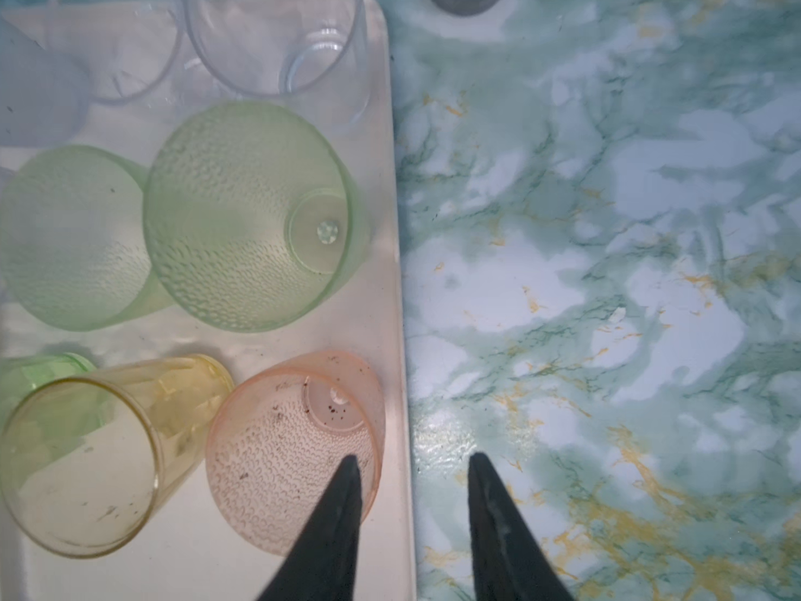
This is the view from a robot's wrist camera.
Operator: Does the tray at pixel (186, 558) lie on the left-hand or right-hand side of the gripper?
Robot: Hmm, left.
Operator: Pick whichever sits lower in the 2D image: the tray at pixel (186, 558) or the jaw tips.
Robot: In the 2D image, the tray at pixel (186, 558) appears lower than the jaw tips.
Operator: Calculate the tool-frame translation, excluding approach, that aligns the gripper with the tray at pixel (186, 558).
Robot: You'd move 14.5 centimeters to the left and 17.9 centimeters down.
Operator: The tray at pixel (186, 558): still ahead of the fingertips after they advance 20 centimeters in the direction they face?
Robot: nope
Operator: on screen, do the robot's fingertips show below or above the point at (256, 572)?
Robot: The robot's fingertips appear above the point at (256, 572) in the picture.
